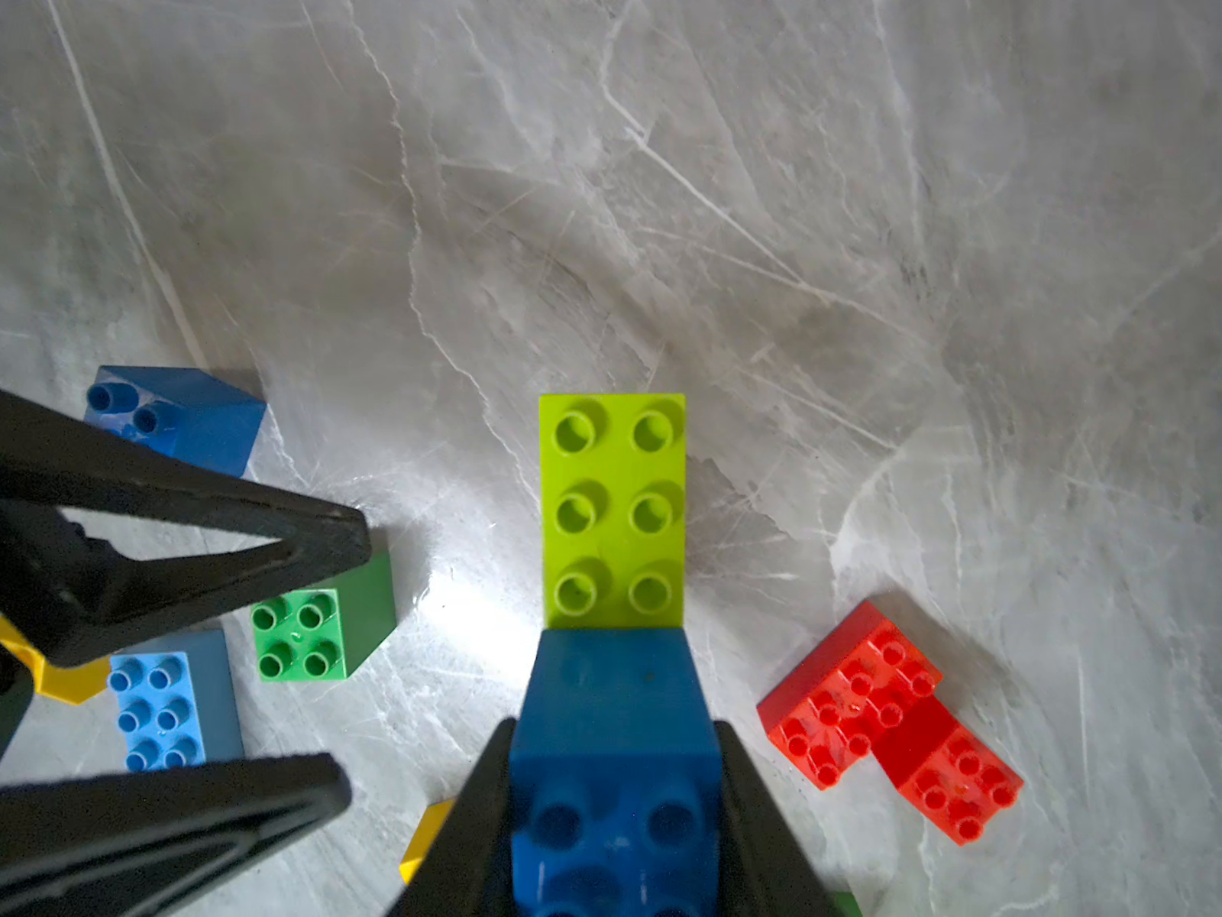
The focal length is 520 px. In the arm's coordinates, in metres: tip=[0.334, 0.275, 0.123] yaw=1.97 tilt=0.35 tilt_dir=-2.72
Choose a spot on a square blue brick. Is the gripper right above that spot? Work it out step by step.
Square blue brick: at (609, 715)
Where the gripper would land: (618, 751)
Offset right in the image ≈ -0.002 m
Offset up in the image ≈ 0.012 m
Image right, in the arm's axes = (cos(yaw), sin(yaw)) = (cos(1.97), sin(1.97)) = (-0.389, 0.921)
Image up, in the arm's axes = (-sin(yaw), cos(yaw)) = (-0.921, -0.389)
Move = offset right × image right + offset up × image up = -0.002 × (-0.389, 0.921) + 0.012 × (-0.921, -0.389) = (-0.010, -0.007) m
Goal = tip + move = (0.334, 0.275) + (-0.010, -0.007) = (0.324, 0.268) m
Length of the move = √((-0.010)² + (-0.007)²) = 0.012 m
Lined up (within 0.02 m)? 0.012 < 0.02, so yes
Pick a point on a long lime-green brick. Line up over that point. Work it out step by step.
Long lime-green brick: at (609, 510)
Where the gripper would land: (618, 751)
Offset right in the image ≈ -0.002 m
Offset up in the image ≈ 0.038 m
Image right, in the arm's axes = (cos(yaw), sin(yaw)) = (cos(1.97), sin(1.97)) = (-0.389, 0.921)
Image up, in the arm's axes = (-sin(yaw), cos(yaw)) = (-0.921, -0.389)
Move = offset right × image right + offset up × image up = -0.002 × (-0.389, 0.921) + 0.038 × (-0.921, -0.389) = (-0.034, -0.017) m
Goal = tip + move = (0.334, 0.275) + (-0.034, -0.017) = (0.300, 0.258) m
Length of the move = √((-0.034)² + (-0.017)²) = 0.038 m
Lined up before the move (within 0.02 m)? 0.038 ≥ 0.02, so no
